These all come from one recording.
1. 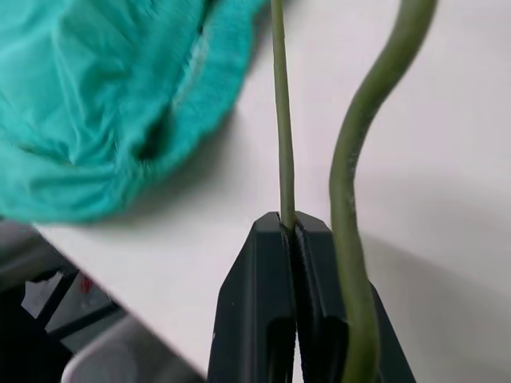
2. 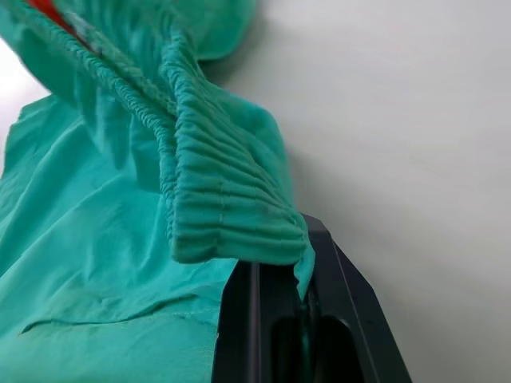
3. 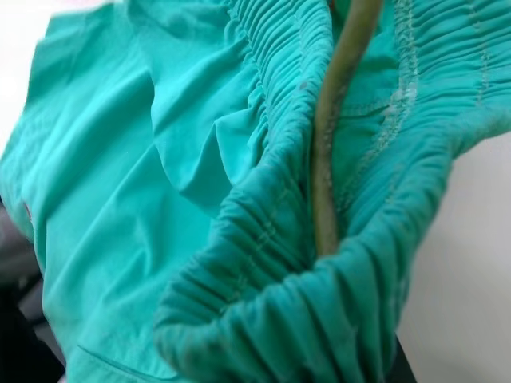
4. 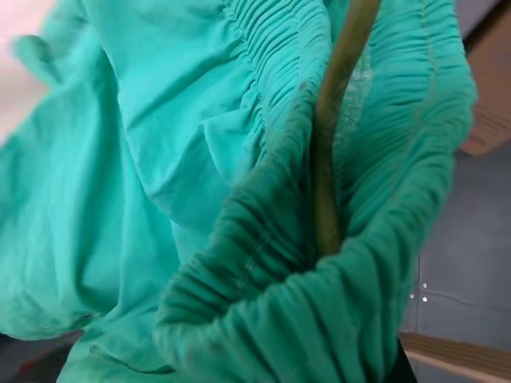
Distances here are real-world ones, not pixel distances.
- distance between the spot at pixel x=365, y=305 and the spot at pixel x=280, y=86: 3.2 inches
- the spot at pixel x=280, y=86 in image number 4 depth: 4.5 inches
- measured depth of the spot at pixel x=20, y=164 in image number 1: 6.6 inches
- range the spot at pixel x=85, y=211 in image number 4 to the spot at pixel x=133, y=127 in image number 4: 2.2 inches
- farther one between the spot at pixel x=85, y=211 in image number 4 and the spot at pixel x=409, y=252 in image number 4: The spot at pixel x=85, y=211 in image number 4
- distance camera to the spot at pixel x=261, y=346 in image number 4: 2.4 inches
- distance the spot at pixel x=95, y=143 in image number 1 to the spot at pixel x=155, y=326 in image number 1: 3.7 inches
